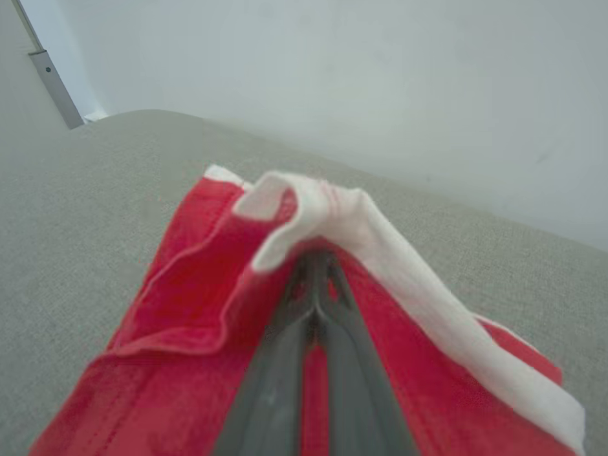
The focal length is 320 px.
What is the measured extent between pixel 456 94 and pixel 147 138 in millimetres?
375

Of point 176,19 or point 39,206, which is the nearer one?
point 39,206

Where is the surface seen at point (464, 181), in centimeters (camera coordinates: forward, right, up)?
(42.2, 21.8, 6.3)

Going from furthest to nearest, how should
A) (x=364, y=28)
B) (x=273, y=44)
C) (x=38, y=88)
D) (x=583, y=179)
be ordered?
(x=38, y=88) > (x=273, y=44) > (x=364, y=28) > (x=583, y=179)

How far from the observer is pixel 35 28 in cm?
82.8

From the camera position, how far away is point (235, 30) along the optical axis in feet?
1.769

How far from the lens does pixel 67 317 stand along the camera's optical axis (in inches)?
7.66

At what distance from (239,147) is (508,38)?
0.297 meters

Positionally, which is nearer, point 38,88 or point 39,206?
point 39,206

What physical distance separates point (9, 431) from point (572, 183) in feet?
1.672

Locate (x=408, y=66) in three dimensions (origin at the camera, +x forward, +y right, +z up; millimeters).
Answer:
(395, 128, 198)

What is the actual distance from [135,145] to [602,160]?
51.9cm

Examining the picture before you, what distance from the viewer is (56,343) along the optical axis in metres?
0.182

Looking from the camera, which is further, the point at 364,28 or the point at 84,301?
the point at 364,28

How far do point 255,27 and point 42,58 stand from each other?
69.5cm

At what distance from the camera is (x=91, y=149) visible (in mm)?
405

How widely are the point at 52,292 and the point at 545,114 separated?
46.7 centimetres

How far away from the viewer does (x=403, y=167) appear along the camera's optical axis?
1.551 ft

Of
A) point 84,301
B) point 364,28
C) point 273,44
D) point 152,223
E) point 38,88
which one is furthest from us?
point 38,88

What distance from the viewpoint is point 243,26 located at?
20.72 inches

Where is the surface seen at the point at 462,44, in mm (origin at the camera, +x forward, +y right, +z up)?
(345, 172, 199)

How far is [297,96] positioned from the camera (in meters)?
0.530

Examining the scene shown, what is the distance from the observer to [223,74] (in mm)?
610
